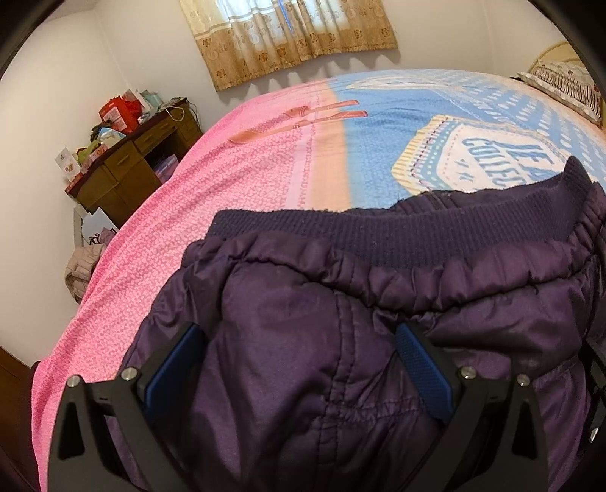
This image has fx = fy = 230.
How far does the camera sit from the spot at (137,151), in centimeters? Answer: Roughly 111.7 centimeters.
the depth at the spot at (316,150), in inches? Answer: Roughly 11.7 inches.
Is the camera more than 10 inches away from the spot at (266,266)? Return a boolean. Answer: False
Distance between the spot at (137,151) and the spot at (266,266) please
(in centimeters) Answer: Roughly 158.4 centimeters.
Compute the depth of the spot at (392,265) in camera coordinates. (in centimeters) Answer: Roughly 12.0 centimeters.
